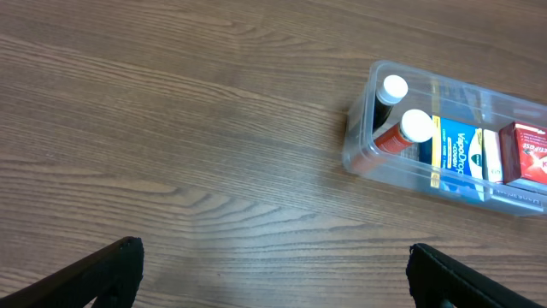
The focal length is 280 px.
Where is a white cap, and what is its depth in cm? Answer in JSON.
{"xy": [391, 92], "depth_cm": 31.0}
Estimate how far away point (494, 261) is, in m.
0.39
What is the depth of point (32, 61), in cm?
37.4
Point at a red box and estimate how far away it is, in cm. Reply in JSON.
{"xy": [523, 137], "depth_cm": 37.6}
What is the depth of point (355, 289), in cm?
34.4
